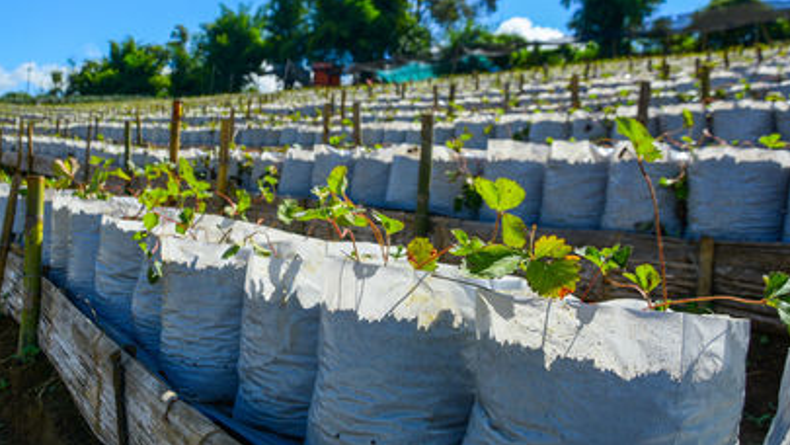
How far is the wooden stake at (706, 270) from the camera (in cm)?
293.4
